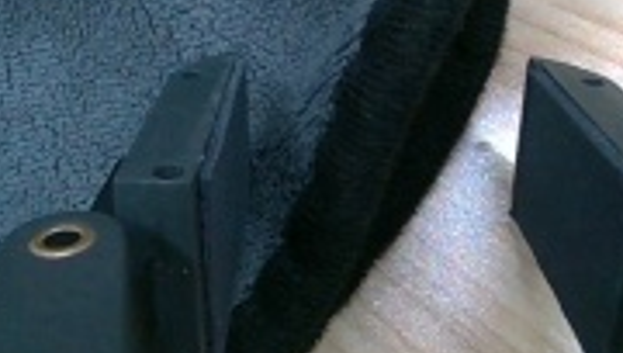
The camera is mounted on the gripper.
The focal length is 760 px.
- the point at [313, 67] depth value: 9.8 cm
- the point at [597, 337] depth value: 7.8 cm
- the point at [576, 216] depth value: 8.1 cm
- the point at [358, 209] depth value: 10.4 cm
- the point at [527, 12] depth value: 12.2 cm
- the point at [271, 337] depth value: 10.5 cm
